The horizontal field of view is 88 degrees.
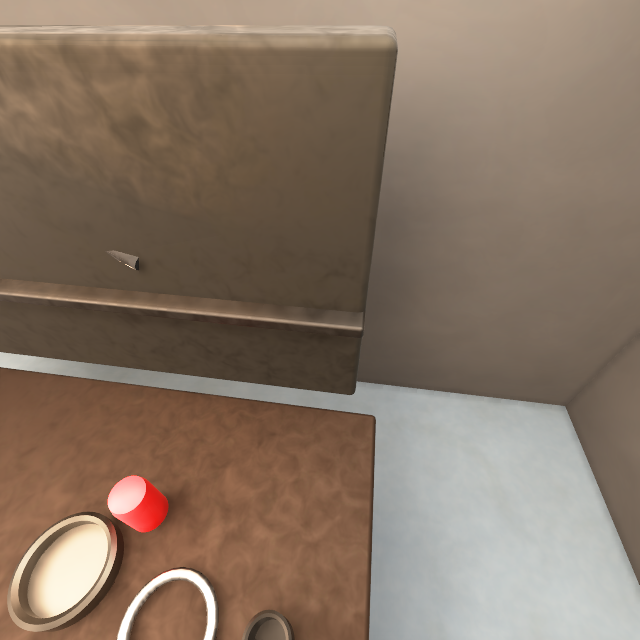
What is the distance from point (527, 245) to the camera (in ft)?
4.365

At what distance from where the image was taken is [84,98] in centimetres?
59.9

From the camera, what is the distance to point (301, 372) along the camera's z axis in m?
1.110

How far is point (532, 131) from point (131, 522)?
5.321 ft

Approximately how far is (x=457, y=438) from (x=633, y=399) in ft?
2.700

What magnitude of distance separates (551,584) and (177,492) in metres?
1.624

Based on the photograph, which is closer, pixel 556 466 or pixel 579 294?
pixel 579 294

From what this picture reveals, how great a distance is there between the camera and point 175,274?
2.874 feet

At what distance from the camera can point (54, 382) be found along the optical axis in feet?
4.115

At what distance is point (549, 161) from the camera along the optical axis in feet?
3.637

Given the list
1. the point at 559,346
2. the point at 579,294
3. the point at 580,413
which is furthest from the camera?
the point at 580,413

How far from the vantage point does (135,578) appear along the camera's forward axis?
837 mm

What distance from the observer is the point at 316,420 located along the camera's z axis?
1136mm

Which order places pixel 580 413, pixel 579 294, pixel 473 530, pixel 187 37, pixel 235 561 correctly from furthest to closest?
pixel 580 413 → pixel 473 530 → pixel 579 294 → pixel 235 561 → pixel 187 37

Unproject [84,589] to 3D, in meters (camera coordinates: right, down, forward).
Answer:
(-0.582, 0.665, 0.816)

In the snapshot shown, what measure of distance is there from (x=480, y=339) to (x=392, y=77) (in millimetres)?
1501

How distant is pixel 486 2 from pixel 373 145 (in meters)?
0.691

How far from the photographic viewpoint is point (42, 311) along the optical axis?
1.081 metres

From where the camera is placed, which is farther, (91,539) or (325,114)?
(91,539)

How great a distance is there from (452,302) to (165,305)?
1265mm

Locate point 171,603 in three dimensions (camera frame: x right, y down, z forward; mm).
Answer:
(-361, 688, 802)

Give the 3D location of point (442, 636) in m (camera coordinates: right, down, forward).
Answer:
(0.489, 1.264, 1.320)

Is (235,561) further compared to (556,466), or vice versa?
(556,466)
